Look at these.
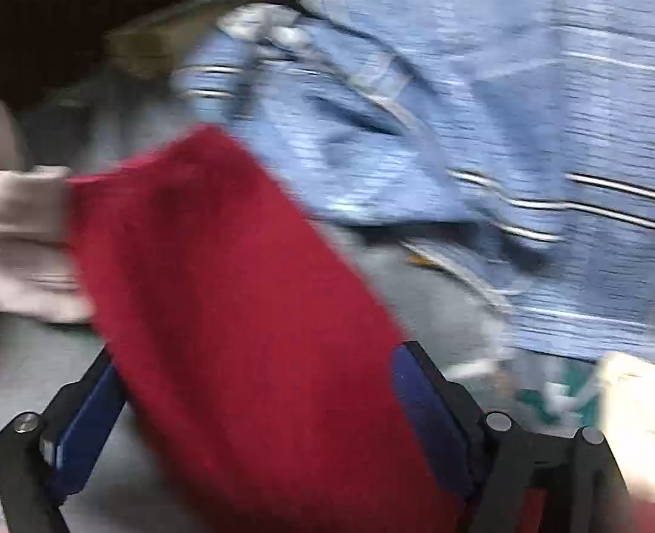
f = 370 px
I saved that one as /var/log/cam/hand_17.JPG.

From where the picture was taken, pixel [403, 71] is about 17.4 centimeters away.
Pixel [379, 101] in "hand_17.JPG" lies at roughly 16.7 centimeters from the camera.
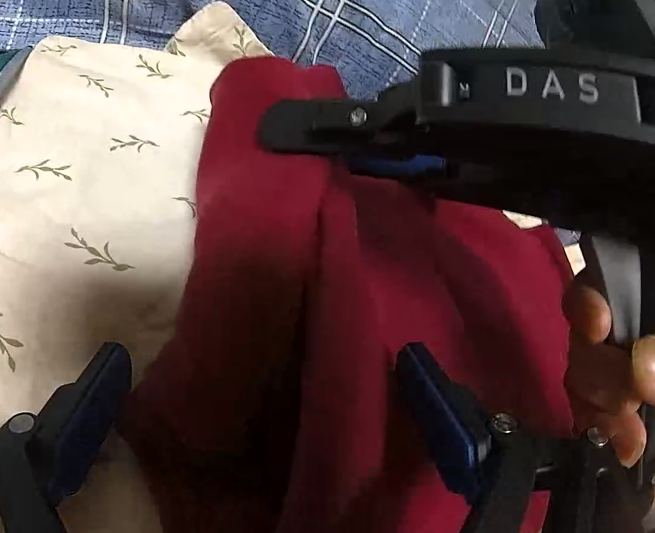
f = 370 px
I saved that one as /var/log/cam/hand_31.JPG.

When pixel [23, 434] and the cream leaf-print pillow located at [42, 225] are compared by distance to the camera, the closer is pixel [23, 434].
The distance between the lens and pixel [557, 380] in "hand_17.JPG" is 18.1 centimeters.
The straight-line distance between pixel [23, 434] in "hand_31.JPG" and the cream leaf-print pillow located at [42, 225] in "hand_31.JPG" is 7.6 centimeters.
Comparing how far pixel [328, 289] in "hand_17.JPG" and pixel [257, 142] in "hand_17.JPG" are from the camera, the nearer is pixel [328, 289] in "hand_17.JPG".
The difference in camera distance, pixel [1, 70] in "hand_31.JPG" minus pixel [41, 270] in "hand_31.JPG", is 2.6 centimeters.
